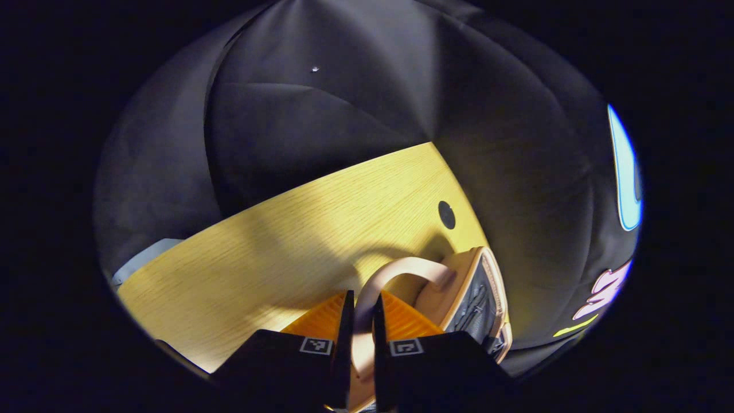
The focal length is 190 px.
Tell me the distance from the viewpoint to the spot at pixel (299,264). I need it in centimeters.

The depth is 13.7 cm.

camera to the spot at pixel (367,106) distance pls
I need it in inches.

That's 13.4 in.

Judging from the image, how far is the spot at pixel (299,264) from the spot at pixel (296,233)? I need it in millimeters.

roughly 30 mm

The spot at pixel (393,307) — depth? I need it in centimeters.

I'd estimate 10.8 cm.

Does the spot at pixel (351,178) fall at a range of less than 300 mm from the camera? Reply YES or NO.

YES

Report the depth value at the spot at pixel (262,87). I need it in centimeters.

It's roughly 23.3 cm from the lens.

